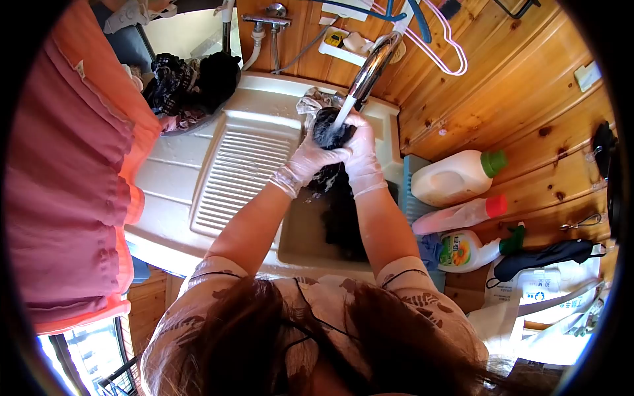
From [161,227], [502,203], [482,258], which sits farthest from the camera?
[161,227]

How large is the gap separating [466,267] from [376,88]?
0.606 meters

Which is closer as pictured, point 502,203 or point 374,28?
point 502,203

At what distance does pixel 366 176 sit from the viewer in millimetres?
354

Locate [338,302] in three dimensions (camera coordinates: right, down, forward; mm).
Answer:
(35, 149, 250)

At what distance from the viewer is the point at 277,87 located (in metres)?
0.564

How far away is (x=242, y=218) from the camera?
1.063ft

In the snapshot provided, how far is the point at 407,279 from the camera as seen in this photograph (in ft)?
0.856

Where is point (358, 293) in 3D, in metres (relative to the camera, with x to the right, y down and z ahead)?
(0.064, 0.139, 0.255)

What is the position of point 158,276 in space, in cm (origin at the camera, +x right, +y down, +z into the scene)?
(-99.9, 53.1, 95.0)

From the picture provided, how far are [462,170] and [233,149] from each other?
576 millimetres

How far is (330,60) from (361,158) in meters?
0.348

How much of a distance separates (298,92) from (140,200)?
0.530 m

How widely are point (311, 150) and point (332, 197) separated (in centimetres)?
33.0

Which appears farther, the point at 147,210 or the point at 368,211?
the point at 147,210

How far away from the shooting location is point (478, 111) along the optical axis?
0.305 meters

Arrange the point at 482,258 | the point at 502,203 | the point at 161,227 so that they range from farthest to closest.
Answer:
the point at 161,227
the point at 482,258
the point at 502,203

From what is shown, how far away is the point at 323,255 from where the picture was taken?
2.126 feet

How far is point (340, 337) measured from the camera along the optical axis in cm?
16.7

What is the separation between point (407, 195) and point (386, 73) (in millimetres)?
375

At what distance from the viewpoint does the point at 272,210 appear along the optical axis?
338mm

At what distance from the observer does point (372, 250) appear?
347 mm
